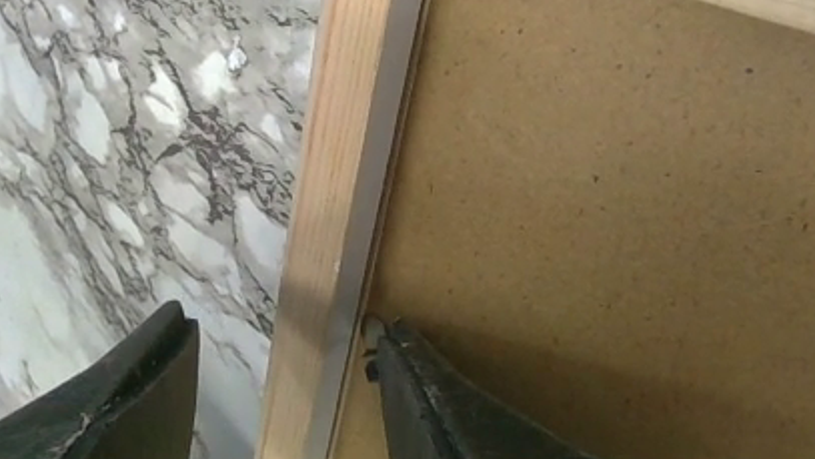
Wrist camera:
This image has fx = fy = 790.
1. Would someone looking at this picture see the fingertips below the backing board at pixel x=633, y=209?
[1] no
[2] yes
2
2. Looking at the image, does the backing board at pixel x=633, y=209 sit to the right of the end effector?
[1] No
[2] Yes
2
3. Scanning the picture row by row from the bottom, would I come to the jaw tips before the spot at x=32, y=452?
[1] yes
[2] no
2
